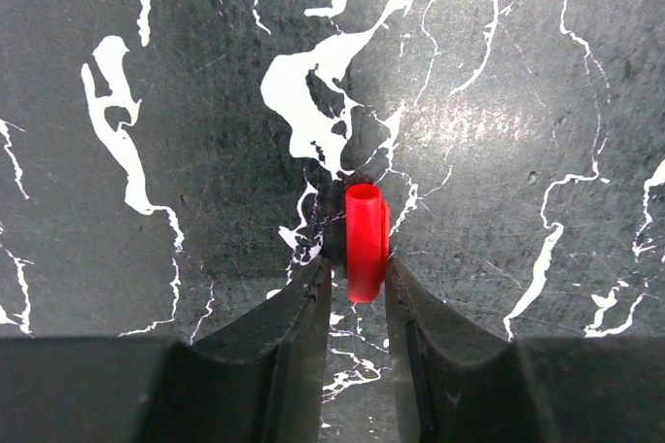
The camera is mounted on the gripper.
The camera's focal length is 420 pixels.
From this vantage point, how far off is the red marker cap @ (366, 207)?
12.5 cm
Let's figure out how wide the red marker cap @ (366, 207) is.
1.3 cm
